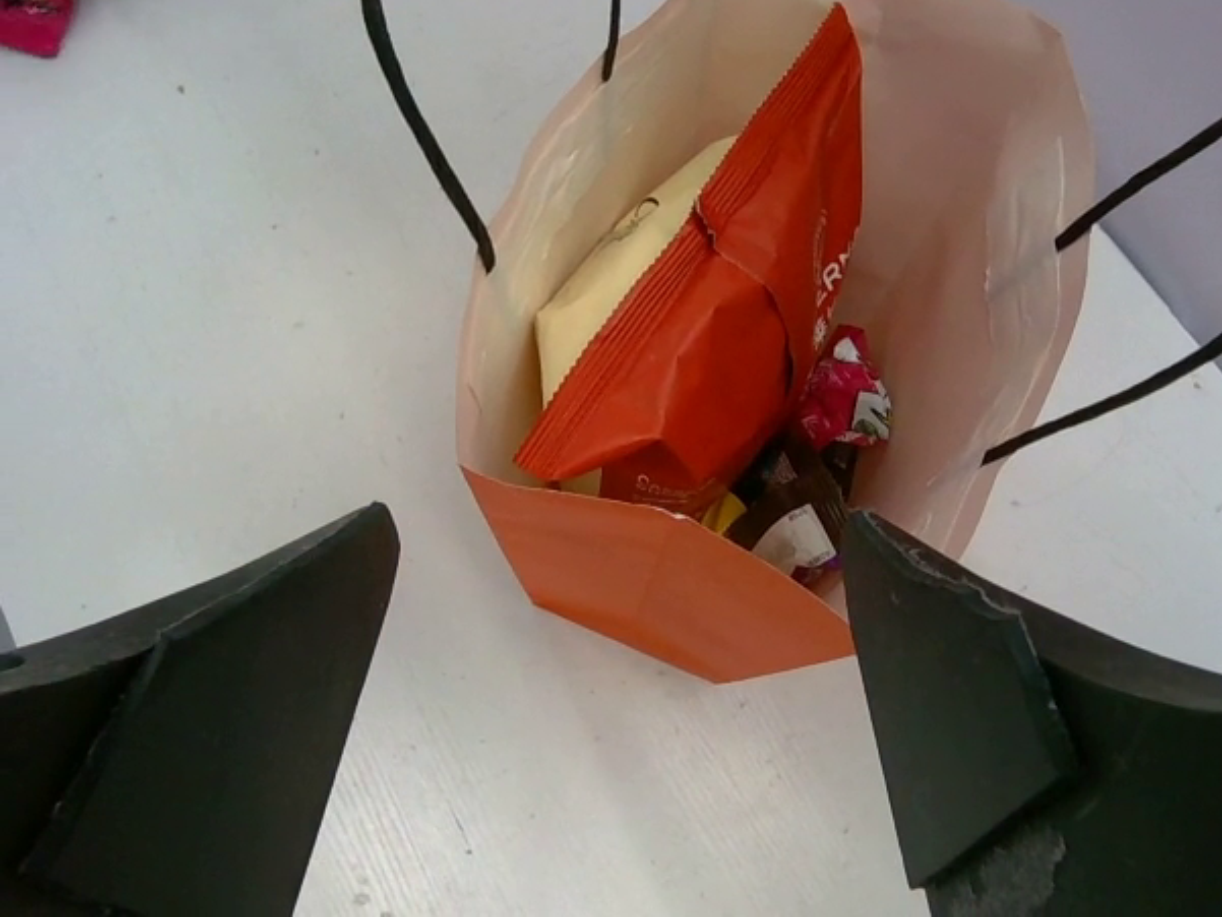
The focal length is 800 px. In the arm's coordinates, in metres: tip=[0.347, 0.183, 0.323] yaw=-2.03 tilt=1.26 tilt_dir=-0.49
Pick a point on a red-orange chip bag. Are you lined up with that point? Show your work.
Red-orange chip bag: at (694, 373)
Spot straight below the gripper: (590, 671)
Gap right in the picture ~ 0.024 m
Gap up in the picture ~ 0.066 m
Picture right, in the arm's axes = (cos(yaw), sin(yaw)) = (cos(-2.03), sin(-2.03)) = (-0.443, -0.896)
Picture up, in the arm's axes = (-sin(yaw), cos(yaw)) = (0.896, -0.443)
Move = gap right * picture right + gap up * picture up = 0.024 * (-0.443, -0.896) + 0.066 * (0.896, -0.443) = (0.049, -0.051) m
New position = tip + move = (0.347, 0.183) + (0.049, -0.051) = (0.396, 0.132) m
Distance to move = sqrt(0.049**2 + (-0.051)**2) = 0.071 m
Lined up (within 0.02 m)? 0.071 >= 0.02, so no
